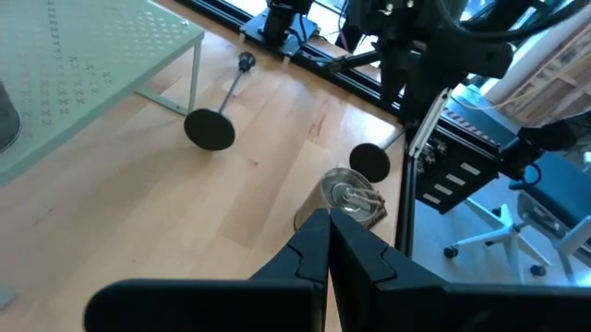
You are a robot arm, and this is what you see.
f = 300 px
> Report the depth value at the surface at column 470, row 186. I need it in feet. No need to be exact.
2
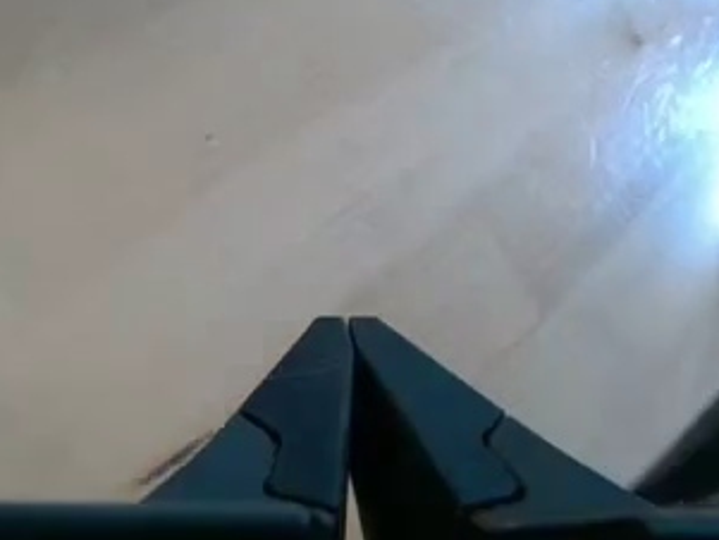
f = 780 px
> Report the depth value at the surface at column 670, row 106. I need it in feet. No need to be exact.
1
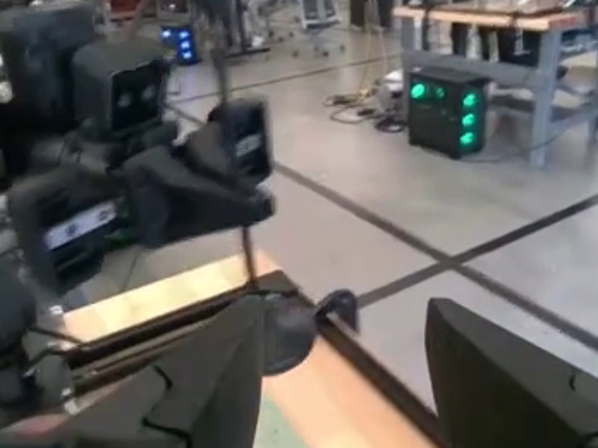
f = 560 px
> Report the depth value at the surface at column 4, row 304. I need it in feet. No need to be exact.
2
